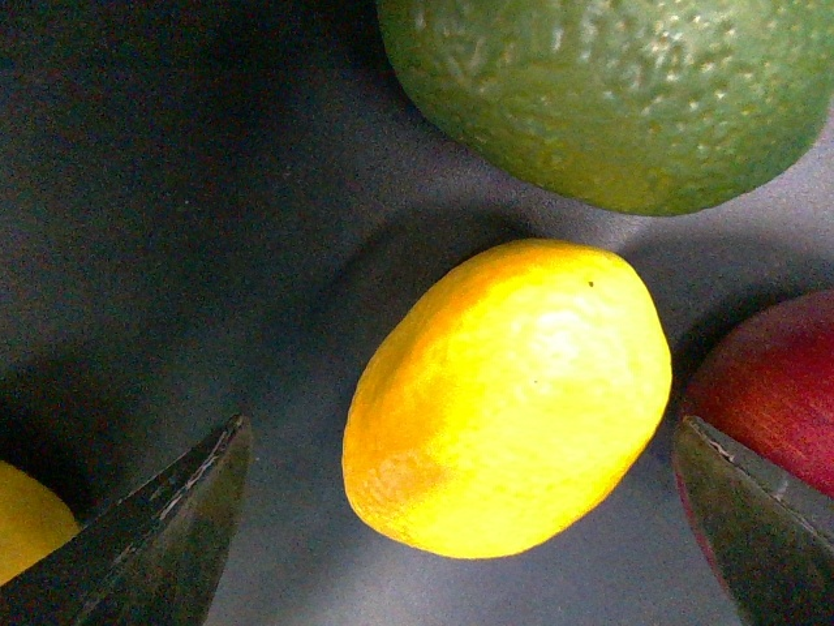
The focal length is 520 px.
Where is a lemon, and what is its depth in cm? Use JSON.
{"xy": [508, 398], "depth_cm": 9.4}
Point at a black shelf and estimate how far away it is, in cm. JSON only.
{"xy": [157, 196], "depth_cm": 13.7}
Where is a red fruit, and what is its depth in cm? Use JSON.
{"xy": [769, 391], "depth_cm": 9.6}
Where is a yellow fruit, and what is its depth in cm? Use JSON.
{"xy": [26, 522], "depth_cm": 13.7}
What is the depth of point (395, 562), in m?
0.171
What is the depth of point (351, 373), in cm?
14.9
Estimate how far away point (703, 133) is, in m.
0.074
